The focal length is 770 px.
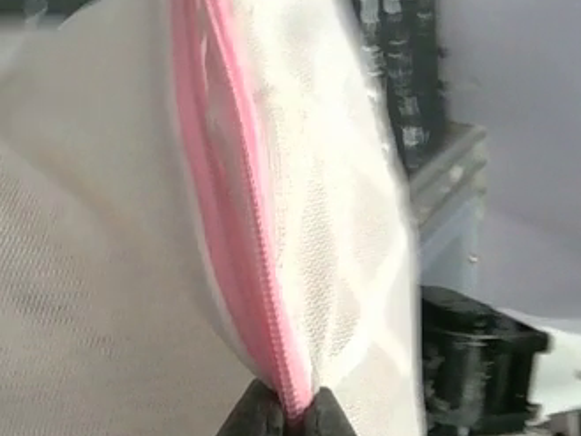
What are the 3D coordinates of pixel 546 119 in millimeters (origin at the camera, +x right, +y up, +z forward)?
(224, 85, 673)

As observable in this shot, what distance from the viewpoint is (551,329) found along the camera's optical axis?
0.448 metres

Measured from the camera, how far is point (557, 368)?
0.451 meters

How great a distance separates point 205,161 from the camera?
13.8 centimetres

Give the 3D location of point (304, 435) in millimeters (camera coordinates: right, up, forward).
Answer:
(2, -32, 110)

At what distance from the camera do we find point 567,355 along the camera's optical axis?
0.452 meters

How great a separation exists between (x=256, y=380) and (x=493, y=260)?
66.9 cm

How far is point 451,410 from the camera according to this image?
1.434ft

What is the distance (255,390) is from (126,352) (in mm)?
39

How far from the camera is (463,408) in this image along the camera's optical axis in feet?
1.432

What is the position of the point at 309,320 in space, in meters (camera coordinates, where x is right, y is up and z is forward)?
(0.004, -0.019, 0.136)

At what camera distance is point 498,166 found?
28.43 inches

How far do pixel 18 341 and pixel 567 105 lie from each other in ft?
1.931

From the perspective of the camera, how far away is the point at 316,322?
0.451 feet

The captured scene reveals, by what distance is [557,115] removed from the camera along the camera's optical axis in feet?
2.190
